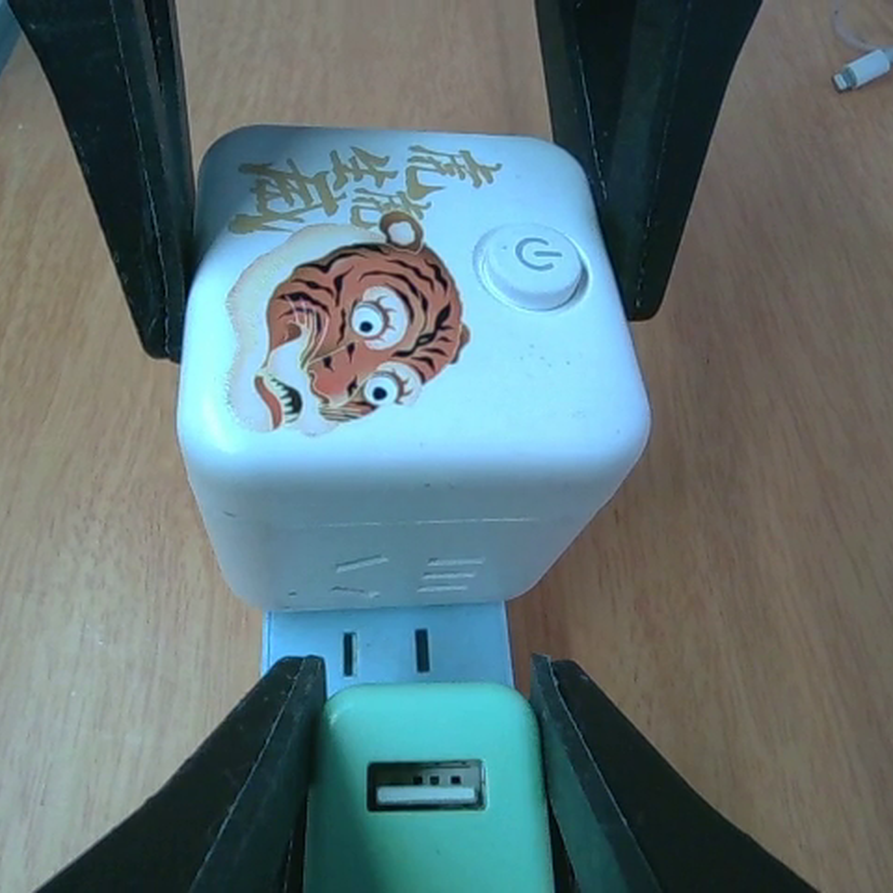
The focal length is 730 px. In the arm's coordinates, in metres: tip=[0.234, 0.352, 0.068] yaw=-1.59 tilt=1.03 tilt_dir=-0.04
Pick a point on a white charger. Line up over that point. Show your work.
White charger: at (415, 408)
Going straight down, the gripper lands at: (425, 700)
Offset right in the image ≈ -0.002 m
Offset up in the image ≈ 0.024 m
Image right, in the arm's axes = (cos(yaw), sin(yaw)) = (cos(-1.59), sin(-1.59)) = (-0.019, -1.000)
Image up, in the arm's axes = (-sin(yaw), cos(yaw)) = (1.000, -0.019)
Move = offset right × image right + offset up × image up = -0.002 × (-0.019, -1.000) + 0.024 × (1.000, -0.019) = (0.024, 0.002) m
Goal = tip + move = (0.234, 0.352) + (0.024, 0.002) = (0.258, 0.354) m
Length of the move = √(0.024² + 0.002²) = 0.024 m
Lined up to begin with (within 0.02 m)? 0.024 ≥ 0.02, so no
